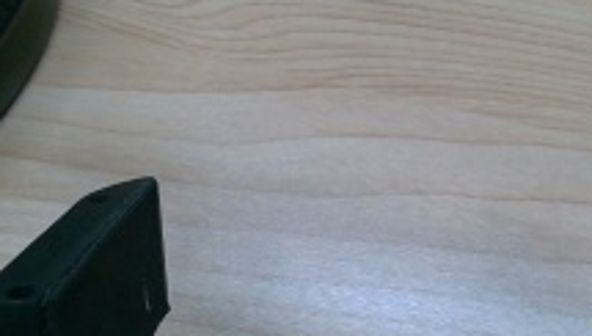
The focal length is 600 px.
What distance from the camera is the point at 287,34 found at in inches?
6.48

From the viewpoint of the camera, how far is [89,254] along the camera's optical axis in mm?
72

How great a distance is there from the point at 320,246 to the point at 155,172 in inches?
1.65

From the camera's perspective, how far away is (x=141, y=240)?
0.288 ft

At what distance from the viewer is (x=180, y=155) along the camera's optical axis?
5.57 inches

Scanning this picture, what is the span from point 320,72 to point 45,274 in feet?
0.335

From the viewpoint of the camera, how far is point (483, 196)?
13.6cm

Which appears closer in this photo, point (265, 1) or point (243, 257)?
point (243, 257)

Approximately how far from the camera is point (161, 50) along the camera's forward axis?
0.160 meters

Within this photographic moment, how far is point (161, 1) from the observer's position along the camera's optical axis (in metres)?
0.171

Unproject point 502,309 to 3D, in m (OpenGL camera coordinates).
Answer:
(0.043, -0.029, -0.121)

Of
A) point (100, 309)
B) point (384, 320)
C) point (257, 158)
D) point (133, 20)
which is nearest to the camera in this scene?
point (100, 309)

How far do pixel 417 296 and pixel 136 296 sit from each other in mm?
61

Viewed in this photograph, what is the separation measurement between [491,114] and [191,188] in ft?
0.251

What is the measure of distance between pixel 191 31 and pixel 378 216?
0.074 metres

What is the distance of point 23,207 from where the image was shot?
133 millimetres

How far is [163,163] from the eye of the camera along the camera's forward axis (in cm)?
14.0

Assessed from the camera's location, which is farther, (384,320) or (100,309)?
(384,320)

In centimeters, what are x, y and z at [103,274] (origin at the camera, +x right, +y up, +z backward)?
(-2.4, -1.3, -7.5)

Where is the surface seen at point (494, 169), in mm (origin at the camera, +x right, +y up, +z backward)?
(47, 0, -140)

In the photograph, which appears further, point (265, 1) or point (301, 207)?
point (265, 1)

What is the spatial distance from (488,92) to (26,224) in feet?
0.377

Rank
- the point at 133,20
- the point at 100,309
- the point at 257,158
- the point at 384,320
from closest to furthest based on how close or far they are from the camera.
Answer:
the point at 100,309 → the point at 384,320 → the point at 257,158 → the point at 133,20
